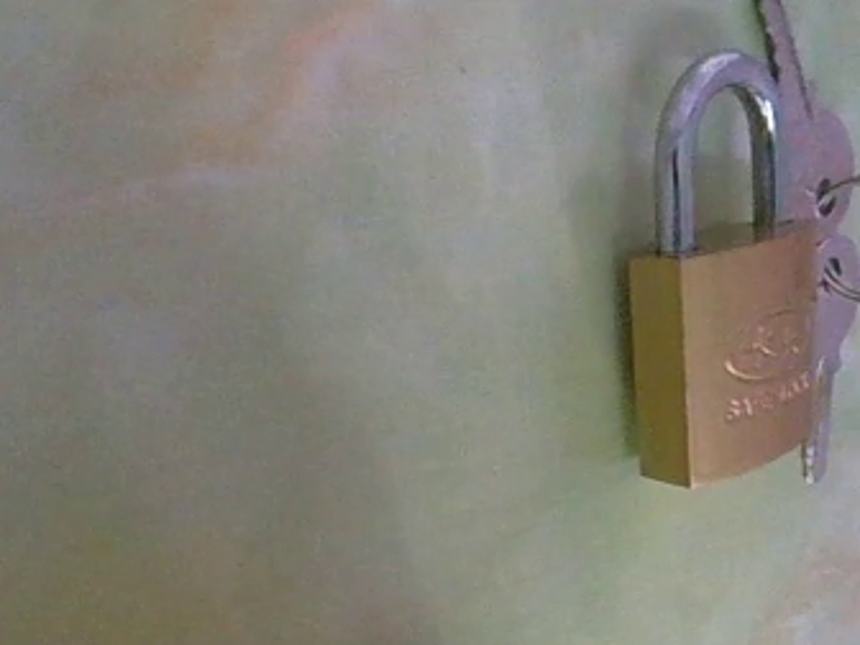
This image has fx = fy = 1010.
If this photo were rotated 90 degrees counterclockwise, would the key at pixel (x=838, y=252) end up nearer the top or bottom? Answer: top
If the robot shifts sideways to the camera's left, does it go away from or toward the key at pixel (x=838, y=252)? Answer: away from
